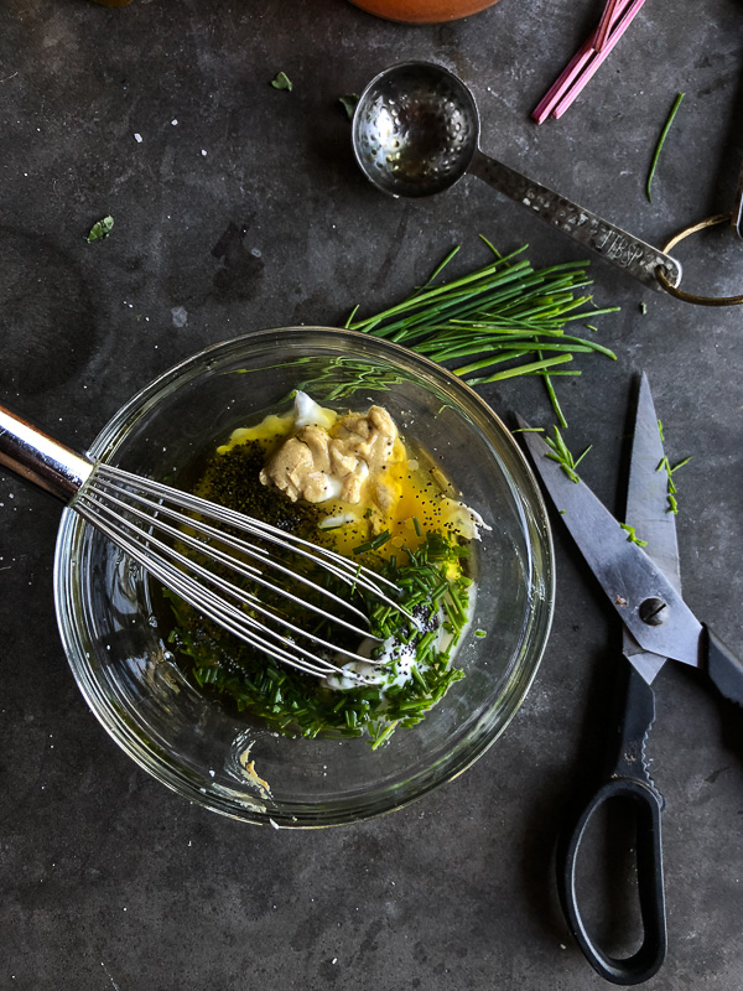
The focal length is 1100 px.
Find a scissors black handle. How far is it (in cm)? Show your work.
Pixel: (647, 842)
Edges: (617, 981), (632, 667)
Size in pixels = sqrt((632 - 617)**2 + (981 - 667)**2) = 314 px
Real size ~ 10.9 cm
Distance = focal length * real size / size in pixels = 1100 * 10.9 / 314 = 38.2 cm
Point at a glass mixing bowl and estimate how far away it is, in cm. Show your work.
Pixel: (229, 736)
Edges: (188, 795), (426, 361)
Size in pixels = sqrt((426 - 188)**2 + (795 - 361)**2) = 495 px
Real size ~ 16.3 cm
Distance = focal length * real size / size in pixels = 1100 * 16.3 / 495 = 36.2 cm
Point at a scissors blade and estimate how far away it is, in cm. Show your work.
Pixel: (650, 514)
Edges: (643, 373), (653, 680)
Size in pixels = sqrt((653 - 643)**2 + (680 - 373)**2) = 307 px
Real size ~ 10.9 cm
Distance = focal length * real size / size in pixels = 1100 * 10.9 / 307 = 39.1 cm
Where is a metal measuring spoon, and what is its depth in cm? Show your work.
Pixel: (447, 149)
Edges: (360, 97), (680, 280)
Size in pixels = sqrt((680 - 360)**2 + (280 - 97)**2) = 369 px
Real size ~ 12.8 cm
Distance = focal length * real size / size in pixels = 1100 * 12.8 / 369 = 38.2 cm
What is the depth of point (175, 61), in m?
0.382
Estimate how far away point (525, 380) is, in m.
0.390
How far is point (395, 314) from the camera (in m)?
0.387
